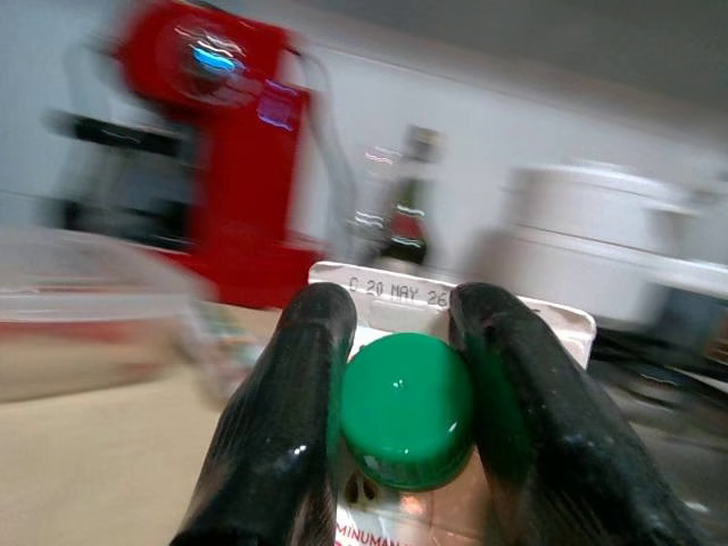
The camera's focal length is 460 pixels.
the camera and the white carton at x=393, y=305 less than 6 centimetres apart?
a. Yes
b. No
b.
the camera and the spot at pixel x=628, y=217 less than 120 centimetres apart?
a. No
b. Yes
b.
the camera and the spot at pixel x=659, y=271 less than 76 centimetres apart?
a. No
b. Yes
b.
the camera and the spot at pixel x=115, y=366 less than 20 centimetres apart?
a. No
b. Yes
a.
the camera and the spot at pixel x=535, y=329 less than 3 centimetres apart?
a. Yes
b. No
b.
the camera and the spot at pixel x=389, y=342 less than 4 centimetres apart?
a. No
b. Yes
a.
